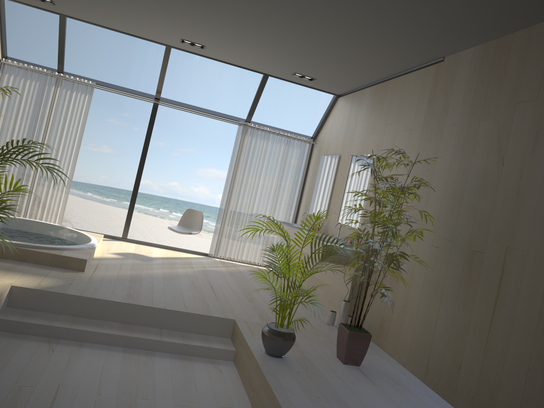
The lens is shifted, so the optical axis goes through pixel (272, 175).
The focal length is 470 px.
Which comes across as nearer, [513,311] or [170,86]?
[513,311]

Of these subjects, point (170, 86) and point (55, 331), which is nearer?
point (55, 331)

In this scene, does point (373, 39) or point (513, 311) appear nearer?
point (513, 311)

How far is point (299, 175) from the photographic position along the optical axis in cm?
727

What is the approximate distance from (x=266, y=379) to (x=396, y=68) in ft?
11.3

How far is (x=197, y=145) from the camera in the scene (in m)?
17.1

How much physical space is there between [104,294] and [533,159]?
3.48 meters

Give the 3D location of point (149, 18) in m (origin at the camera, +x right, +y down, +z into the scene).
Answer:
(-1.37, -1.76, 5.26)

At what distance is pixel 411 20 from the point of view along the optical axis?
12.3 feet

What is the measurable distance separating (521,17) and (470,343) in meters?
2.30

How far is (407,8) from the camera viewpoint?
11.7 feet

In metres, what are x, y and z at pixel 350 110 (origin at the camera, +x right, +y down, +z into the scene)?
(1.05, -0.88, 6.32)

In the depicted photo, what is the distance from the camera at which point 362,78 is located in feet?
18.8

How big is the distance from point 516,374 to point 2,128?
20.8ft

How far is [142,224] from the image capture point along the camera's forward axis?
55.1ft

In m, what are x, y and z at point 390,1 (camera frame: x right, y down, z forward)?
(0.89, -1.30, 3.51)

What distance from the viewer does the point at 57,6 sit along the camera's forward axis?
18.4 feet

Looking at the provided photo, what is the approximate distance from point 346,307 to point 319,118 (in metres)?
13.3

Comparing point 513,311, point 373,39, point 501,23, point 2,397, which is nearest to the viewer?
point 2,397

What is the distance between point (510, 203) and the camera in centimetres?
319

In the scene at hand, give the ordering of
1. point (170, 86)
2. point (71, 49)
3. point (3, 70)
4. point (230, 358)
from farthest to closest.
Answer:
point (170, 86) → point (71, 49) → point (3, 70) → point (230, 358)

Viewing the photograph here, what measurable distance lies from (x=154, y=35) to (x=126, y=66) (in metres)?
11.2

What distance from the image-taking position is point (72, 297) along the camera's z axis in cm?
382
